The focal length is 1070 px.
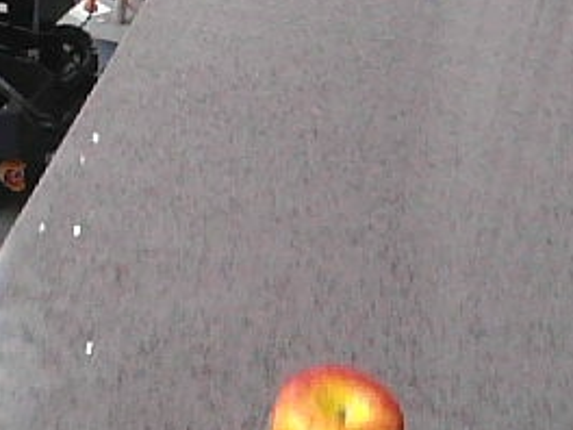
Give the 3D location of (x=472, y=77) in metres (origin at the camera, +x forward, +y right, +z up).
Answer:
(0.983, 0.171, 0.127)

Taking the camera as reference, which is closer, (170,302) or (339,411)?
(339,411)

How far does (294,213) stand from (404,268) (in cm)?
9.0

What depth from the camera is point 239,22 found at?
3.342 feet

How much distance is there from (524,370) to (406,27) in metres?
0.498

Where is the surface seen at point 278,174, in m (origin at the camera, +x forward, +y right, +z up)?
(0.796, -0.006, 0.030)

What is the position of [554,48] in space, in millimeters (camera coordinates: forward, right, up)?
(1067, 268, 166)

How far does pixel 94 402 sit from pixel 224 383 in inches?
2.85

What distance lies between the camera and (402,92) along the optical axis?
938mm

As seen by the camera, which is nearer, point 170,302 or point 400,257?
point 170,302

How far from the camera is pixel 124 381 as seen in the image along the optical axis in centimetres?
59.8

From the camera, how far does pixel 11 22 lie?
7.031 ft

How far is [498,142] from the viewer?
0.887m

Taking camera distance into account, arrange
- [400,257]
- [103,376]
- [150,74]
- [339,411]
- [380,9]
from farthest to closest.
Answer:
[380,9] → [150,74] → [400,257] → [103,376] → [339,411]

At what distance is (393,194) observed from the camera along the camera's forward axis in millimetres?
798

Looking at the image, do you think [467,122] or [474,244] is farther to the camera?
[467,122]

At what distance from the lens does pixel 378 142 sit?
86.0 cm

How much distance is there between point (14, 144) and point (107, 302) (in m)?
1.427

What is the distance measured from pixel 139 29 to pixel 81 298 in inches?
15.02

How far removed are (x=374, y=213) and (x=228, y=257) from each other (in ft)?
0.408

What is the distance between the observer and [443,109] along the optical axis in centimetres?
92.2

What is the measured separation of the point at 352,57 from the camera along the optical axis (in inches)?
38.73

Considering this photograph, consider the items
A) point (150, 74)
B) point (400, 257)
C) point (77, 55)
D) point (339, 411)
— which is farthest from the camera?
point (77, 55)
